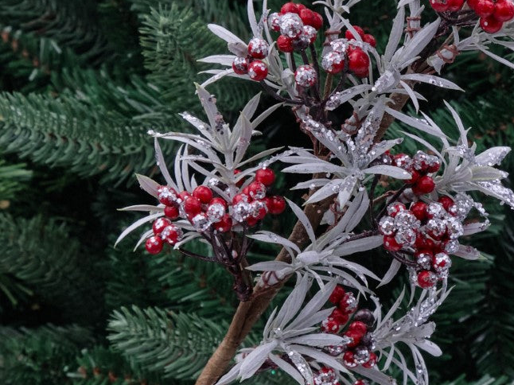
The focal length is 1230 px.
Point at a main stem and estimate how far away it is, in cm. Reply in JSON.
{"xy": [235, 338], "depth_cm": 72.5}
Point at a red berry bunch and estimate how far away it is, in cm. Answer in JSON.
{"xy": [212, 208], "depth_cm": 66.3}
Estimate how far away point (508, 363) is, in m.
0.97
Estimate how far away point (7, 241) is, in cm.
98.9
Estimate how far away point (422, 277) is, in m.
0.68
